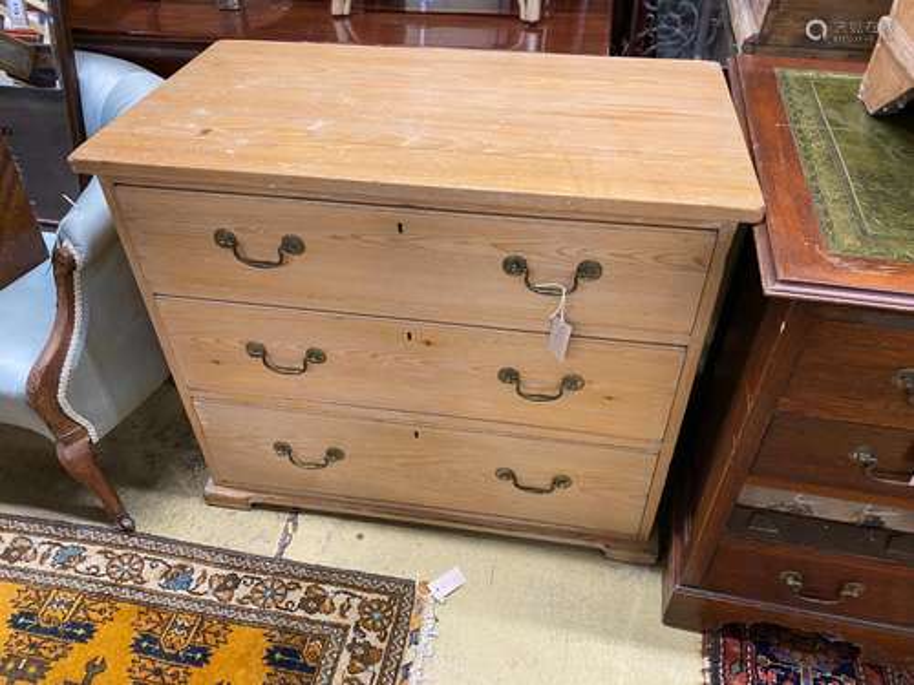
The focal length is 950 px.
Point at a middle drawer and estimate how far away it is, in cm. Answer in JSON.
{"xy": [425, 368], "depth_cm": 160.9}
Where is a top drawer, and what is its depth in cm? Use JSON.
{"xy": [419, 263], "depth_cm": 146.4}
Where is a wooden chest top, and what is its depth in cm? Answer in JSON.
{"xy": [445, 134], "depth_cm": 145.9}
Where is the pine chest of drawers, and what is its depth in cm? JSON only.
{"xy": [435, 273], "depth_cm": 146.9}
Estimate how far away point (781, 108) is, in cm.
153.1
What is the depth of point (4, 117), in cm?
189.6
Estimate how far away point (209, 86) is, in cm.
160.7
